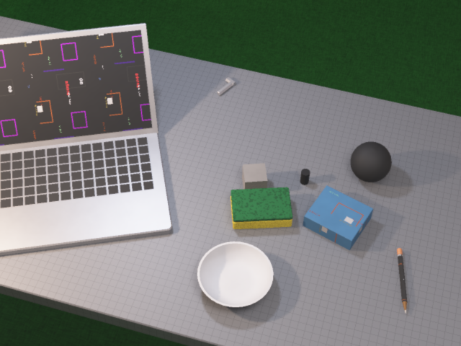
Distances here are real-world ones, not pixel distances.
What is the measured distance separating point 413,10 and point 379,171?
4.805ft

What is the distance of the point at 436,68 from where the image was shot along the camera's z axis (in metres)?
2.49

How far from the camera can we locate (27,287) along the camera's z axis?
4.070 ft

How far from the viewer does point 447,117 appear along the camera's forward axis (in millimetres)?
1463

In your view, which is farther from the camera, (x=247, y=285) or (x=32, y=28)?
(x=32, y=28)

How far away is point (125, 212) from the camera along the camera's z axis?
1314 mm

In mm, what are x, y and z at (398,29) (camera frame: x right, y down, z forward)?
(526, -448, 2596)

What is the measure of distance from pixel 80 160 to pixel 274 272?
1.237ft

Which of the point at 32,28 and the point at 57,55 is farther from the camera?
the point at 32,28

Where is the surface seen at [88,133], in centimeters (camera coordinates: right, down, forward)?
(-24.0, -6.6, 139.9)

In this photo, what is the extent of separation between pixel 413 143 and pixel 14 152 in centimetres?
67.8

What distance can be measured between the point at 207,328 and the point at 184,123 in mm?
398

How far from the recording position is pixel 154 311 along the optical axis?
121.9 cm

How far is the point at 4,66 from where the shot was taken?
1342mm

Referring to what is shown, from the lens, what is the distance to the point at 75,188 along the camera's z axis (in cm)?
134.0

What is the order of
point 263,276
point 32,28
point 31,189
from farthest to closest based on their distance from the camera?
1. point 32,28
2. point 31,189
3. point 263,276

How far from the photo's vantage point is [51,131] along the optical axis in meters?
1.39

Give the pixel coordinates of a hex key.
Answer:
[227, 86]

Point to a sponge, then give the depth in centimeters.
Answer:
(261, 207), 130.4 centimeters
